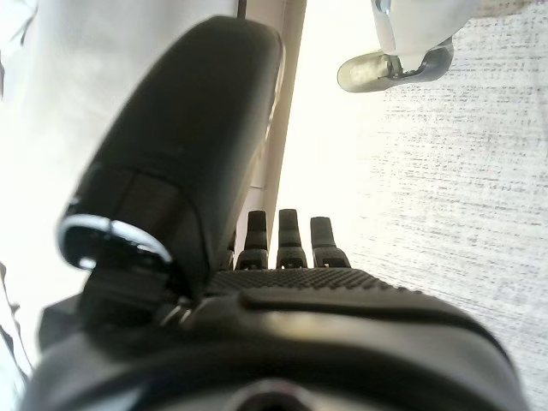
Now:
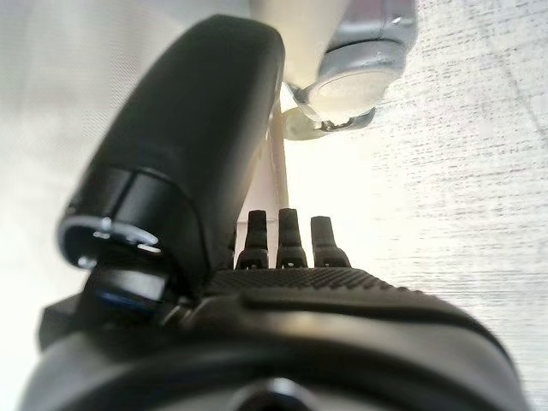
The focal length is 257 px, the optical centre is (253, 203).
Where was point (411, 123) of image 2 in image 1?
[416, 136]
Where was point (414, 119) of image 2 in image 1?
[421, 133]
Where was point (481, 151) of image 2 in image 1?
[474, 181]
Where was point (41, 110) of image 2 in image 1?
[93, 49]
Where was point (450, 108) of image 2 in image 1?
[457, 131]
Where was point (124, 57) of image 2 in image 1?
[160, 21]
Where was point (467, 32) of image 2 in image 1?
[496, 60]
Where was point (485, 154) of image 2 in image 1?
[476, 184]
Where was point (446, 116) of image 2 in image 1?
[451, 138]
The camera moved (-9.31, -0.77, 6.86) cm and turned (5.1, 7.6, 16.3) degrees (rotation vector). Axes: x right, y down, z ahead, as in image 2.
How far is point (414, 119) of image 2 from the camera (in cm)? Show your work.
Match in image 1: (421, 133)
Lens distortion: small
Without the rotation = (421, 133) rotated by (-5.1, -7.6, -16.3) degrees = (353, 125)
Shift in x = 353 − 414 = -61 px
Pixels from centre = 353 − 253 = 100 px
Depth = (focal length × move right − pixels from centre × move ahead) / shift = (257 × (-9.31) − 100 × 6.86) / (-61) = (-2392.67 − 686) / (-61) = -3078.67 / (-61) = 50.5 cm
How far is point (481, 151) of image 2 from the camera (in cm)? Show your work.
Match in image 1: (474, 181)
Lens distortion: small
Without the rotation = (474, 181) rotated by (-5.1, -7.6, -16.3) degrees = (409, 154)
Shift in x = 409 − 481 = -72 px
Pixels from centre = 409 − 253 = 156 px
Depth = (focal length × move right − pixels from centre × move ahead) / shift = (257 × (-9.31) − 156 × 6.86) / (-72) = (-2392.67 − 1070.16) / (-72) = -3462.83 / (-72) = 48.1 cm
